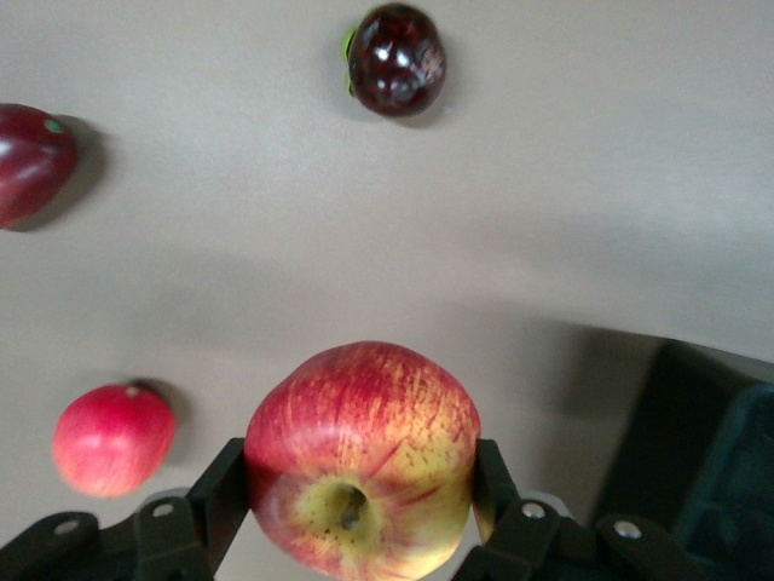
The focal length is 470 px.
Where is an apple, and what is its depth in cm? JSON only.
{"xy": [363, 458], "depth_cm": 12.1}
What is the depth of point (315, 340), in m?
0.355
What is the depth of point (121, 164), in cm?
33.9
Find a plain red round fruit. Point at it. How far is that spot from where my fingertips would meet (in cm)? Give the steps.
Where the fingertips would meet: at (361, 473), depth ≈ 16.4 cm
Plain red round fruit: at (113, 438), depth ≈ 32.2 cm
Ahead = object depth − fingertip depth = 32.2 − 16.4 = 15.8 cm
Right of the fingertips ≈ -18.2 cm
Down from the fingertips ≈ 3.7 cm
Distance = √(ahead² + right² + down²) = √(15.8² + (-18.2)² + 3.7²) = 24.4 cm
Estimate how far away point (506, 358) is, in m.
0.343
